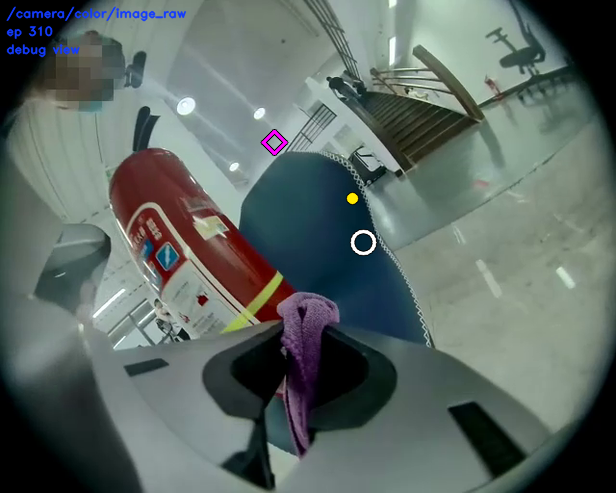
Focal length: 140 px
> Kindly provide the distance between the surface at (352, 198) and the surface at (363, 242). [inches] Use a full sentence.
The segment joining the surface at (352, 198) and the surface at (363, 242) has a length of 3.9 inches.
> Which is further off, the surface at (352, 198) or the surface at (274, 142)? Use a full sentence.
In this photo, of the surface at (352, 198) and the surface at (274, 142), the more distant one is the surface at (274, 142).
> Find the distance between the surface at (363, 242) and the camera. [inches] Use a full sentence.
The surface at (363, 242) is at a depth of 12.3 inches.
